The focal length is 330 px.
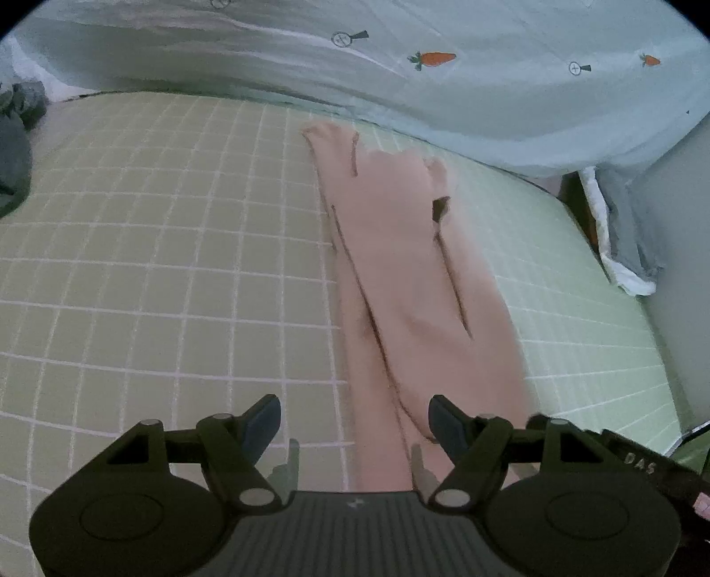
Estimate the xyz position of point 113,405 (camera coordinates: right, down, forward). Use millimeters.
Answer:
(-160, 56, 178)

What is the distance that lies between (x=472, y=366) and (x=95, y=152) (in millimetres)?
501

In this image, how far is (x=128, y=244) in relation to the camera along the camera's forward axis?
0.24m

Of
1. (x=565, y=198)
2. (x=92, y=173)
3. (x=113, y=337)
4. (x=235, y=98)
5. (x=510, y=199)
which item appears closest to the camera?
(x=113, y=337)

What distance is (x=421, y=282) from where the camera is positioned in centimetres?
31.6

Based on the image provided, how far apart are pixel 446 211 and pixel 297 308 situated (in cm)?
25.9

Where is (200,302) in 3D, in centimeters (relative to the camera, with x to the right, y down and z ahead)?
(-11.7, -1.7, 24.2)

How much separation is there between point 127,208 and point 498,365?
15.84 inches

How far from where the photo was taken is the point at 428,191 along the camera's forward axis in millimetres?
433

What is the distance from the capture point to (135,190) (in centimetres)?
27.2

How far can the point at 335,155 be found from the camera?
0.41m

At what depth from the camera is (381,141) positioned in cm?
48.8

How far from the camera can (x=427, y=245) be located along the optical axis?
35.1 cm

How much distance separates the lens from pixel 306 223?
1.066 feet

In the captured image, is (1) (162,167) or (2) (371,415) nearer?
(2) (371,415)

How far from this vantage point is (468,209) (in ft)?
1.50

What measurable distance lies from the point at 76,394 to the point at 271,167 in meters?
0.32

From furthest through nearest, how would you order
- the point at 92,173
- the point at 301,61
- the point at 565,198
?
the point at 565,198 → the point at 301,61 → the point at 92,173

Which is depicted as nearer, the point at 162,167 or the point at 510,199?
the point at 162,167

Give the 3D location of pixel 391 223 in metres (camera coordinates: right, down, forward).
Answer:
(0.046, -0.110, 0.349)

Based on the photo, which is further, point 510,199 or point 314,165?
point 510,199

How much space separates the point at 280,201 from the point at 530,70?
48.6 cm

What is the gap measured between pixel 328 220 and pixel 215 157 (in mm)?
164
